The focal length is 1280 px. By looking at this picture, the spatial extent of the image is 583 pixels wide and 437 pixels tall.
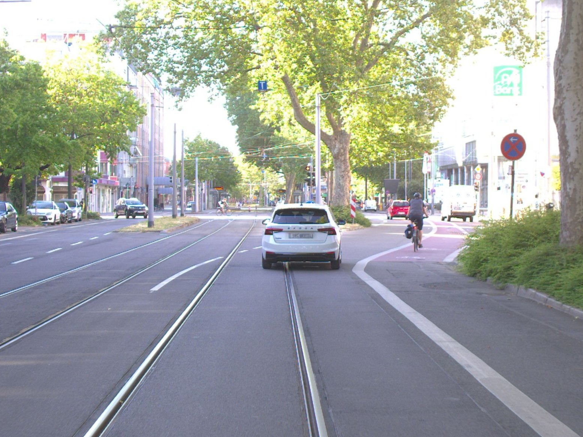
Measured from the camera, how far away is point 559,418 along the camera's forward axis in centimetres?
898

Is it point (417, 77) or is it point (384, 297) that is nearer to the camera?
point (384, 297)

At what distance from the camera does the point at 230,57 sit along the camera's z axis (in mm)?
68633

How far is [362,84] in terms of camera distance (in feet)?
201

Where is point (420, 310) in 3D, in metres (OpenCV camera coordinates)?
(1.78, 1.25, 17.70)

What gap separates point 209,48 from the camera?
2652 inches

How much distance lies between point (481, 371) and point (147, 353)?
3198mm

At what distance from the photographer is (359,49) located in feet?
219

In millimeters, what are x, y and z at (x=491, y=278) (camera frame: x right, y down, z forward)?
(3922, 1164, 25215)

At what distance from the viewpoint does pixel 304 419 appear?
29.2ft

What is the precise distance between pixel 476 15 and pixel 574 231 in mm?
45448

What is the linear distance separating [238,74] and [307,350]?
56375 millimetres

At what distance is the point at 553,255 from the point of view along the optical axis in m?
20.7

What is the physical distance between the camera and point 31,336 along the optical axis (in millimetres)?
13867

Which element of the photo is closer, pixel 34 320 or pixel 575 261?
pixel 34 320

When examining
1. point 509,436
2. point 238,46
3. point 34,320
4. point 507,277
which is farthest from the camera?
point 238,46

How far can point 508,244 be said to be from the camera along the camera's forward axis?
79.9 feet

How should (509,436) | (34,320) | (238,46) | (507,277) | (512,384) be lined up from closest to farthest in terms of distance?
(509,436)
(512,384)
(34,320)
(507,277)
(238,46)

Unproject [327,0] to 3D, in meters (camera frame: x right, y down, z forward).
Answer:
(1.67, -10.15, 59.98)

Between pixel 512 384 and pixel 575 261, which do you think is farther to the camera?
pixel 575 261

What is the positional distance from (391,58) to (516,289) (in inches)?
2191

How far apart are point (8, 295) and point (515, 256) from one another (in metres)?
9.15

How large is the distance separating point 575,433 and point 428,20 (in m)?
62.3
